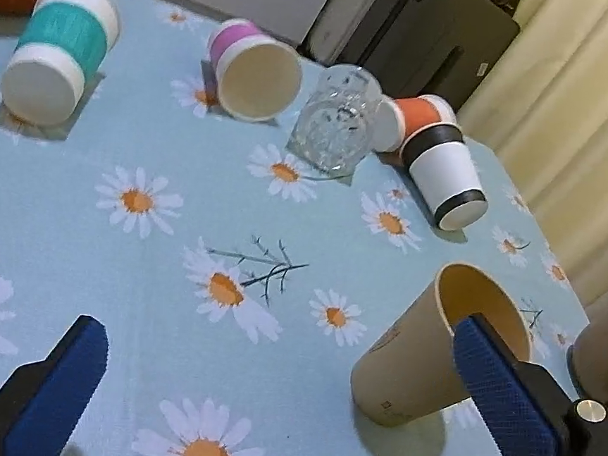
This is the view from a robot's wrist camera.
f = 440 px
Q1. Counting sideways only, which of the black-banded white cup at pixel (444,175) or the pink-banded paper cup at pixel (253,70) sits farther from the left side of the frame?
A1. the black-banded white cup

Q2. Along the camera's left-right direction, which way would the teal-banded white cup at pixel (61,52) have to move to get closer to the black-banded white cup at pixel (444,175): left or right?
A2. right

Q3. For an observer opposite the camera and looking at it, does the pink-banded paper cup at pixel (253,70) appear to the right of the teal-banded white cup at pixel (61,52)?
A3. no

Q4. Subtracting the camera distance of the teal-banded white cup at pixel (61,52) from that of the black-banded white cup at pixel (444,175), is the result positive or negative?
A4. positive

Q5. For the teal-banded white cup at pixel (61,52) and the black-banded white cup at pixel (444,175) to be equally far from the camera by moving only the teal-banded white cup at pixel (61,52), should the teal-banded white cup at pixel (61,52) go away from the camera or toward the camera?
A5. away from the camera

